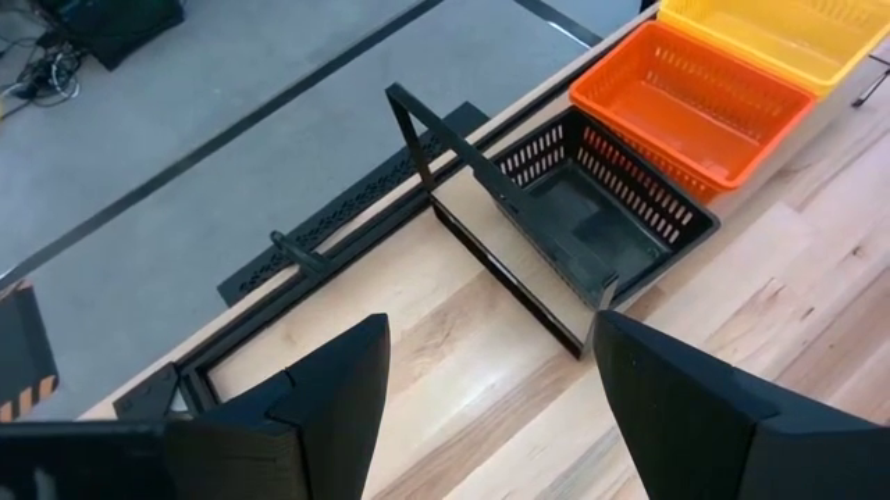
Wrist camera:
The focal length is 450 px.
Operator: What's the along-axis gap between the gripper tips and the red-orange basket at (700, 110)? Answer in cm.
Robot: 35.3cm
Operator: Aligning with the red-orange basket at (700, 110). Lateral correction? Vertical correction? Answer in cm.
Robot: Right 22.9cm; up 3.9cm
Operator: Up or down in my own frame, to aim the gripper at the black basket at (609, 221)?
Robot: Down
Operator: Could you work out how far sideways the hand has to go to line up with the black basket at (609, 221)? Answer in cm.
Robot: Right 13.2cm
